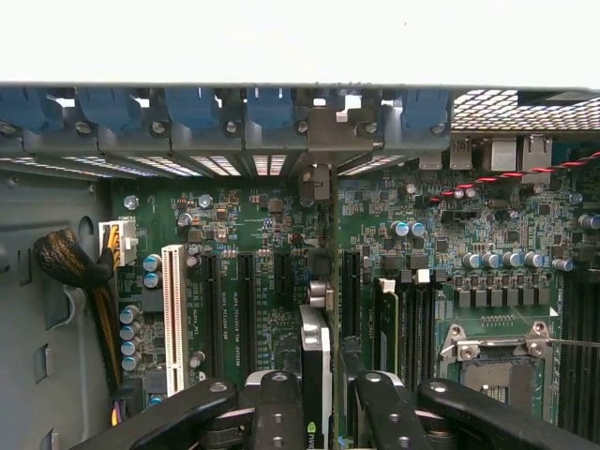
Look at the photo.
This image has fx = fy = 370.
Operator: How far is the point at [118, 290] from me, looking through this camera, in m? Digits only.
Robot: 0.214
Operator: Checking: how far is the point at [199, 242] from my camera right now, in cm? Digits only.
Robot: 21.5
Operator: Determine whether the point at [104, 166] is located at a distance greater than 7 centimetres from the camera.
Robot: Yes
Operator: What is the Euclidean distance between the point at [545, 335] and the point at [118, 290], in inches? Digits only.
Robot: 10.5
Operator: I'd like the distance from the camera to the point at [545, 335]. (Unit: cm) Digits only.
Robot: 23.6
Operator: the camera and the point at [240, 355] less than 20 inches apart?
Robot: Yes
